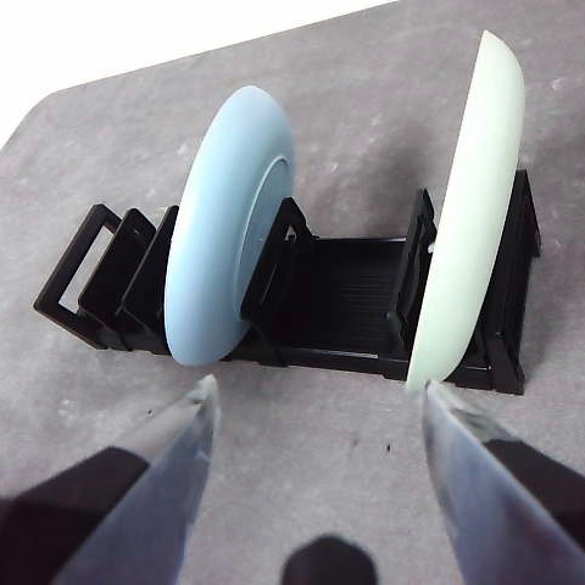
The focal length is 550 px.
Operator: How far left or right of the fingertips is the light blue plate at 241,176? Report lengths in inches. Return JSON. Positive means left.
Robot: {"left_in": 1.8}
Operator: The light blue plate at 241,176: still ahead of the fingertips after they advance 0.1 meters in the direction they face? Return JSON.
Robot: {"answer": true}
